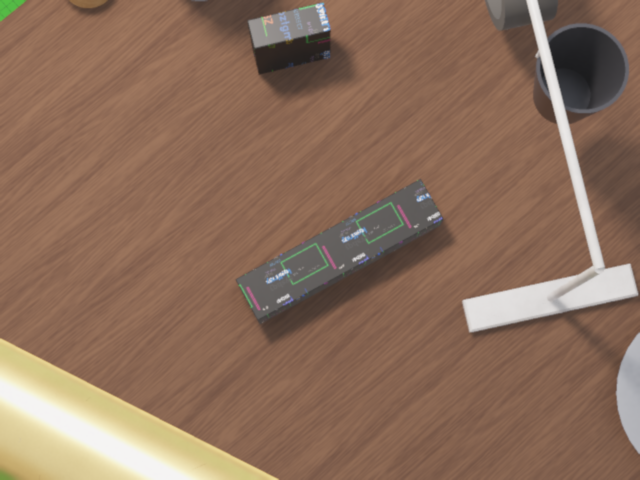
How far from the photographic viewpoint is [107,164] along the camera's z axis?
1243 millimetres

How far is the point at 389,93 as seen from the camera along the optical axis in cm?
125.3

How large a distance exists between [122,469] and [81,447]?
0.022 m

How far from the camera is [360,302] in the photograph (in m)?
1.224

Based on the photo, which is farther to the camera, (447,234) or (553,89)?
(447,234)

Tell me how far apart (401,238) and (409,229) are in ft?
0.036

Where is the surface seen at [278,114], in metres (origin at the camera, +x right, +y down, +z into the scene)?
(-0.040, -0.120, 1.251)

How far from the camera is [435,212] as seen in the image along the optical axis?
1195mm

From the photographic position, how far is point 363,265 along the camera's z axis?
3.969 feet

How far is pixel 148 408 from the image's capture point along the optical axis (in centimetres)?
120.9

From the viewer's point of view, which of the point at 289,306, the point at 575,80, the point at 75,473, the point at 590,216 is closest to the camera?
the point at 75,473

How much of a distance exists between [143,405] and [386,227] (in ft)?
0.913

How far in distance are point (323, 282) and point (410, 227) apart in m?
0.094

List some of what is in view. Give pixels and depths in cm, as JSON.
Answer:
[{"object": "cup", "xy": [582, 72], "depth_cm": 113.1}]

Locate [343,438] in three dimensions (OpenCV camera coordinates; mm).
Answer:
(22, 183, 1205)

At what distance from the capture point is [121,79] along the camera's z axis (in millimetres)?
1256

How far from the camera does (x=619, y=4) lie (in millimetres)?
1266

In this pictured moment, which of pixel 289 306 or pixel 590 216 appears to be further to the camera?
pixel 289 306
